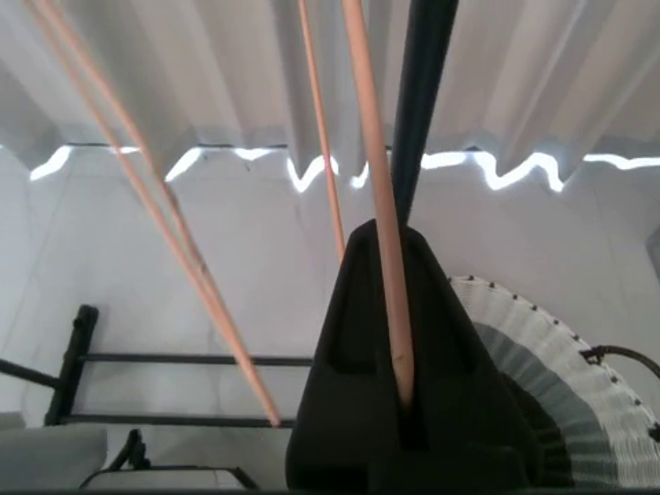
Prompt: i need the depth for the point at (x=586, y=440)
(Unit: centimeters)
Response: 78.7 centimeters

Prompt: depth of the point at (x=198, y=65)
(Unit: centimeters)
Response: 112.0 centimeters

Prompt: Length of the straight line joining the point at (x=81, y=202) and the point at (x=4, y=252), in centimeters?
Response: 24.4 centimeters

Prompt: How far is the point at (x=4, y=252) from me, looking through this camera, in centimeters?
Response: 129.1 centimeters

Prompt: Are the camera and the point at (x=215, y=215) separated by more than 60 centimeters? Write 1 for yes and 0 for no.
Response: 1

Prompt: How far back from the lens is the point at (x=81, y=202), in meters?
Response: 1.355 meters

